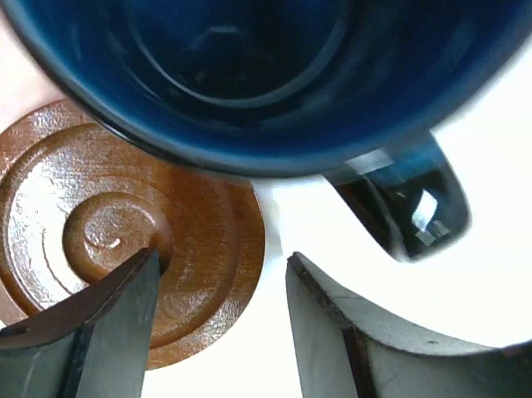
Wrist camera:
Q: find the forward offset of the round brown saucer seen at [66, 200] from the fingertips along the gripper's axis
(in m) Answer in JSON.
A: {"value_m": 0.011}
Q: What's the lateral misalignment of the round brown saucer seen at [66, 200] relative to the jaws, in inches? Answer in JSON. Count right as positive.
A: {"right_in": -2.2}
